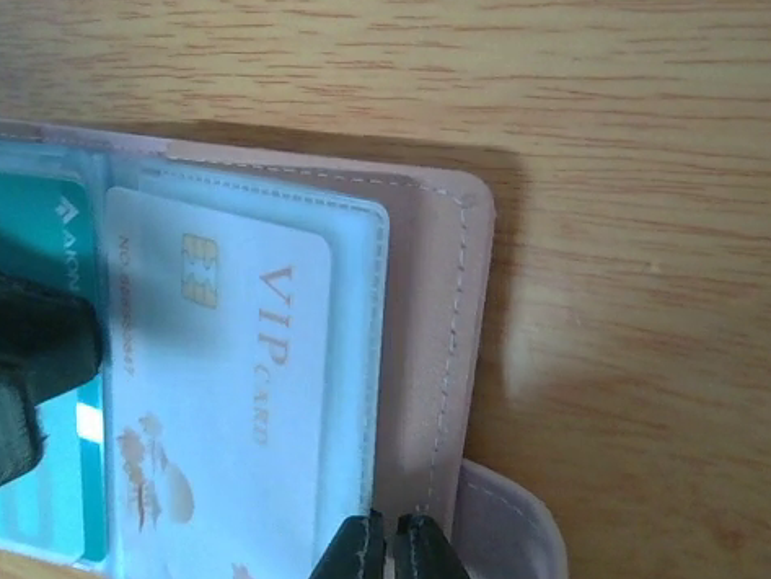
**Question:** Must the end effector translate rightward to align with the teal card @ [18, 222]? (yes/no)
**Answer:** No.

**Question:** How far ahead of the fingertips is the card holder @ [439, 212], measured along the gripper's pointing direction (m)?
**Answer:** 0.014 metres.

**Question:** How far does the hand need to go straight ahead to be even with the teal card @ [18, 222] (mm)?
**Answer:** 46 millimetres.

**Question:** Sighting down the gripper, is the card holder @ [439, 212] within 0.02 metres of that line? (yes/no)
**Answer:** No.

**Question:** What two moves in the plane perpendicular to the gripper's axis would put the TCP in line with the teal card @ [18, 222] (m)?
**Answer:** Left 0.071 metres; up 0.036 metres.

